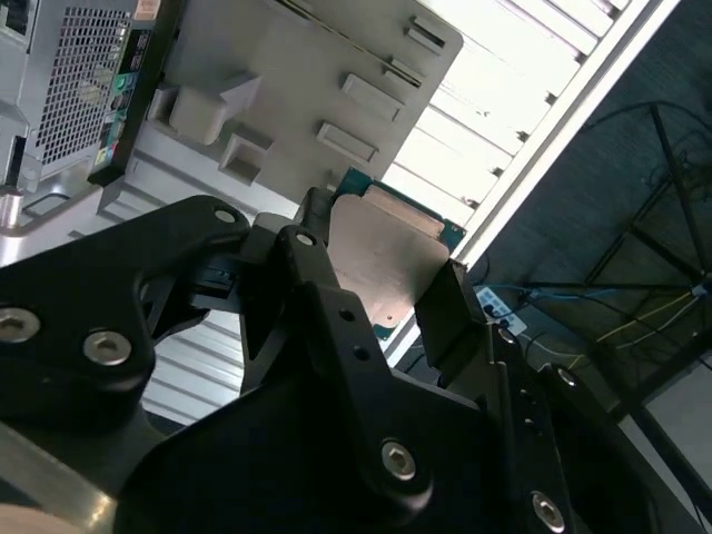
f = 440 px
Weighing point (562, 308) against point (447, 472) for camera distance, the nearer is point (447, 472).
As the crow flies, point (447, 472) to point (562, 308) is 152 centimeters.
Seen from the camera, of point (369, 159) and point (403, 367) the further one is point (403, 367).
Relative to the camera, point (150, 275) sits at a depth of 8 centimeters.
The actual distance between point (403, 367) and point (465, 486) is close to 160 centimeters.
Along the camera's viewing axis, point (465, 486) is 7 centimeters out.
